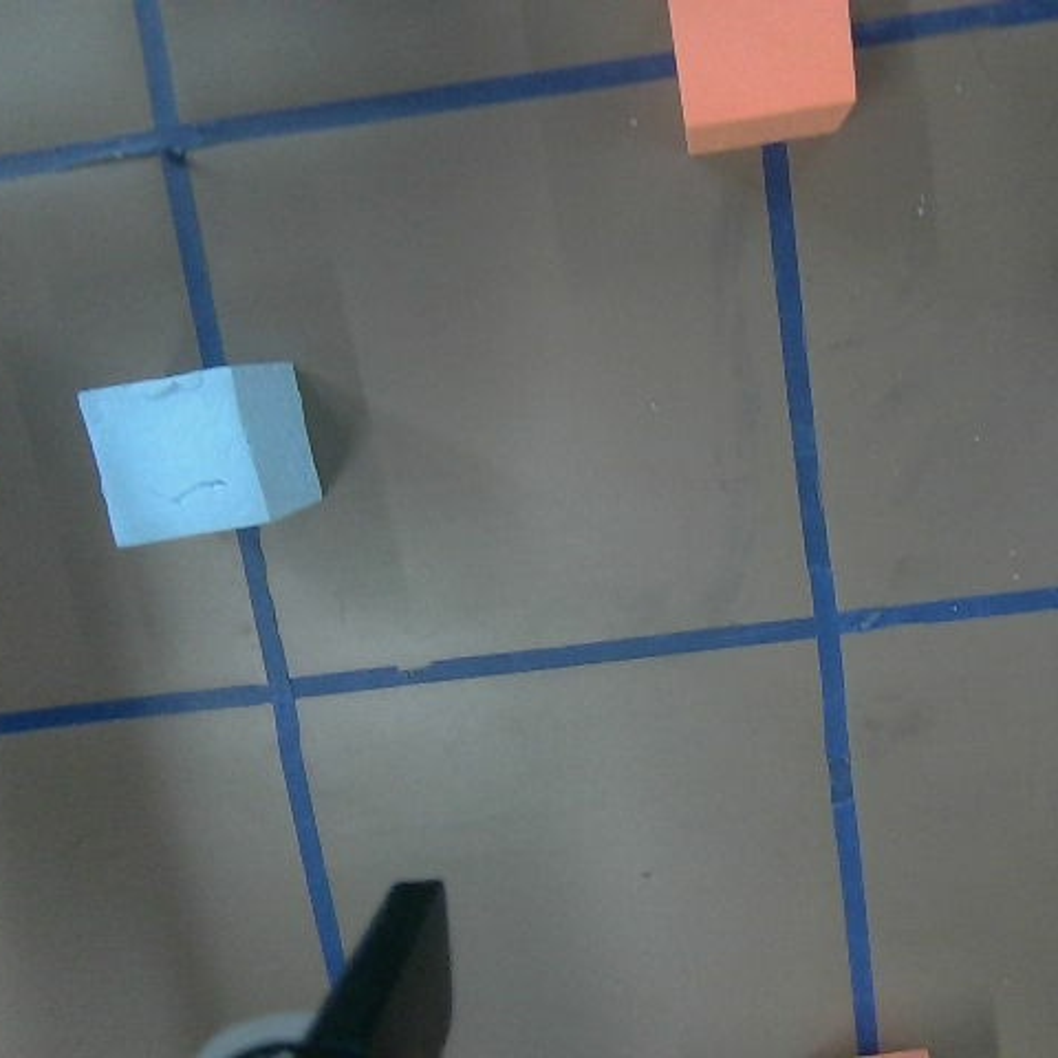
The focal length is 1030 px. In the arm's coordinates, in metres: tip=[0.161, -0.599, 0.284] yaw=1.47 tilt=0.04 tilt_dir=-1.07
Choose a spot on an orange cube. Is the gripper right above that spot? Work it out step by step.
Orange cube: at (763, 65)
Where the gripper would land: (727, 573)
Error right in the picture ≈ 0.014 m
Error up in the picture ≈ 0.187 m
Picture right, in the arm's axes = (cos(yaw), sin(yaw)) = (cos(1.47), sin(1.47)) = (0.101, 0.995)
Picture up, in the arm's axes = (-sin(yaw), cos(yaw)) = (-0.995, 0.101)
Move = error right × picture right + error up × picture up = 0.014 × (0.101, 0.995) + 0.187 × (-0.995, 0.101) = (-0.185, 0.033) m
Target = tip + move = (0.161, -0.599) + (-0.185, 0.033) = (-0.024, -0.566) m
Length of the move = √((-0.185)² + 0.033²) = 0.188 m
Lined up (within 0.02 m)? 0.188 ≥ 0.02, so no
